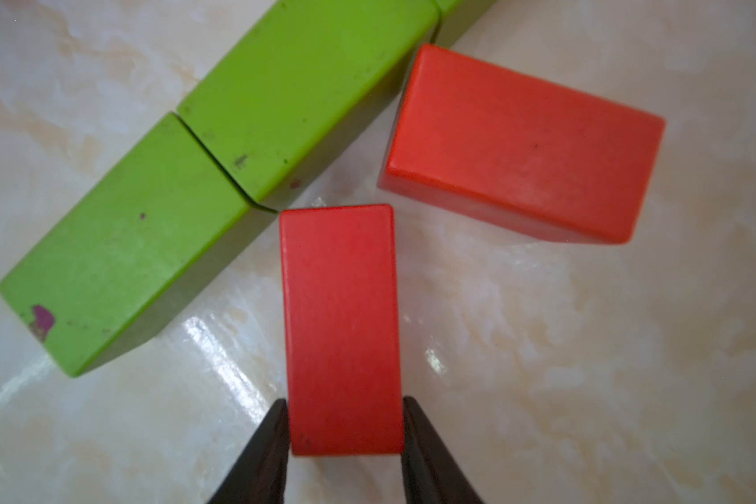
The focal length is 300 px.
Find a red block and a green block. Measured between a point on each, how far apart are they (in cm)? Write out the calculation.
Red block: at (343, 363), depth ≈ 7.5 cm
Green block: at (165, 220), depth ≈ 7.3 cm
Offset in the image plane ≈ 5.5 cm
Depth offset = 7.5 - 7.3 = 0.2 cm
Distance = sqrt(offset in the image plane^2 + depth offset^2) = sqrt(5.5^2 + 0.2^2) = 5.5 cm
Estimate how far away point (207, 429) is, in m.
0.108
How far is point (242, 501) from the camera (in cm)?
5.9
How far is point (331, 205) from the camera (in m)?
0.105
